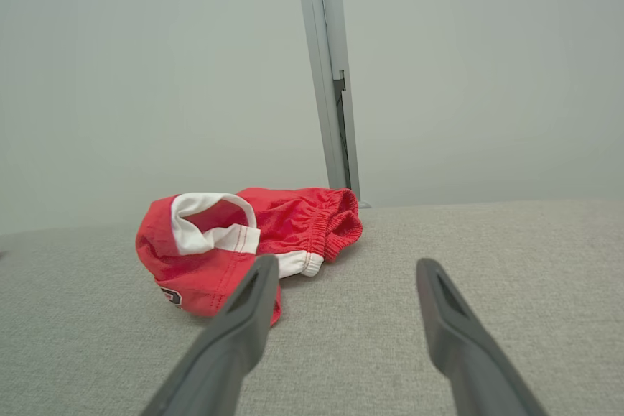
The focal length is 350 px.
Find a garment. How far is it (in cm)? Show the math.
Position in the image: (205, 234)
Endpoints: (140, 259), (352, 243)
Span in the image = sqrt((352 - 140)^2 + (259 - 243)^2) = 213 px
True span ≈ 16.5 cm
Depth = focal length * true span / span in the image = 350 * 16.5 / 213 = 27.1 cm
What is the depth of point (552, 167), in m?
0.644
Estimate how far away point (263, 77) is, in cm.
62.7
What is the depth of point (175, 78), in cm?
64.4
